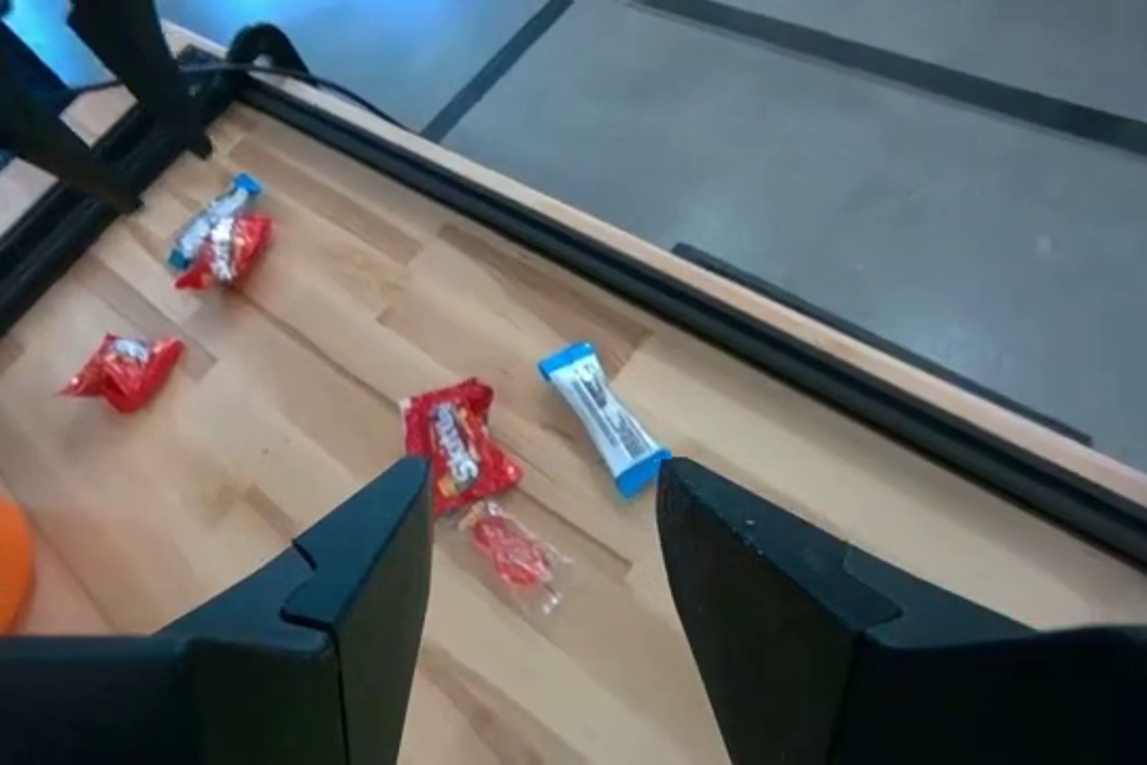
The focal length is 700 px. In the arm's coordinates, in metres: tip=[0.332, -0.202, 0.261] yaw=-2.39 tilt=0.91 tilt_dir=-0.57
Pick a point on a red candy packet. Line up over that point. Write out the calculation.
Red candy packet: at (474, 470)
Going straight down, the gripper lands at: (689, 676)
Error right in the picture ≈ -0.101 m
Error up in the picture ≈ 0.108 m
Picture right, in the arm's axes = (cos(yaw), sin(yaw)) = (cos(-2.39), sin(-2.39)) = (-0.731, -0.683)
Picture up, in the arm's axes = (-sin(yaw), cos(yaw)) = (0.683, -0.731)
Move = error right × picture right + error up × picture up = -0.101 × (-0.731, -0.683) + 0.108 × (0.683, -0.731) = (0.148, -0.010) m
Goal = tip + move = (0.332, -0.202) + (0.148, -0.010) = (0.480, -0.212) m
Distance to move = √(0.148² + (-0.010)²) = 0.148 m
Lined up already (within 0.02 m)? 0.148 ≥ 0.02, so no
